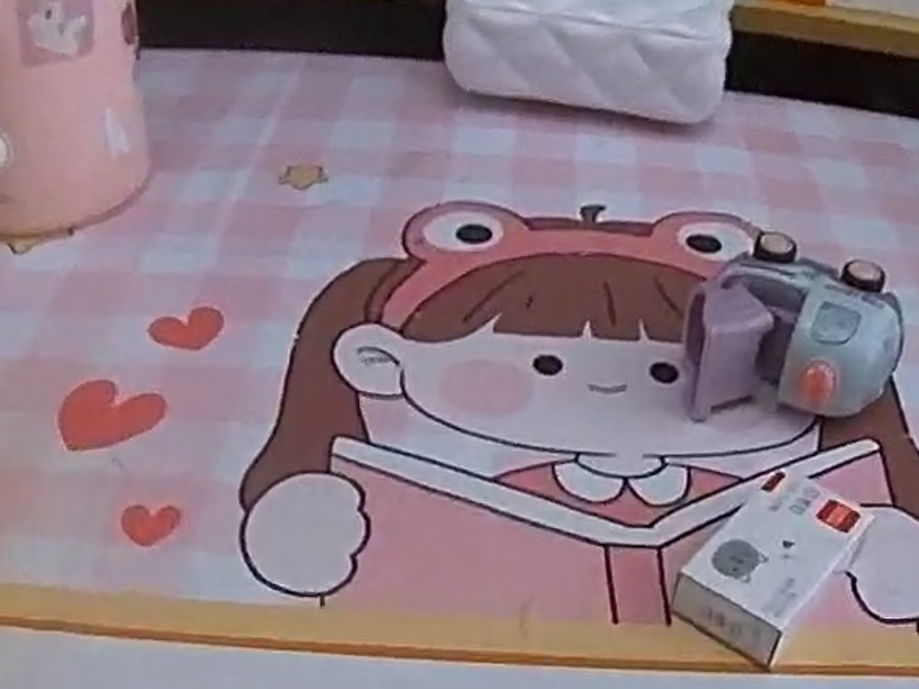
- Along a one-metre shelf, which could you line up more of, end to end: the white quilted case at 590,27 or the box at 780,549?
- the box
- If a robot planned a grasp for the white quilted case at 590,27 assuming it was the size of the box at 780,549, would it overestimate or underestimate the object's width?
- underestimate
